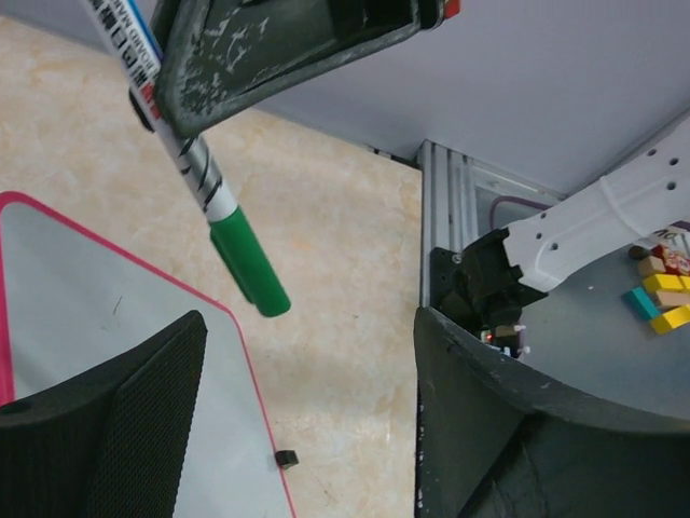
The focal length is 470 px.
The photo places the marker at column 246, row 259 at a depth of fourteen centimetres.
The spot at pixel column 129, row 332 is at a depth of twenty-six centimetres.
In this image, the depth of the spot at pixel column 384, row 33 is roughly fourteen centimetres.
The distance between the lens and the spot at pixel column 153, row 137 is fifty-eight centimetres.
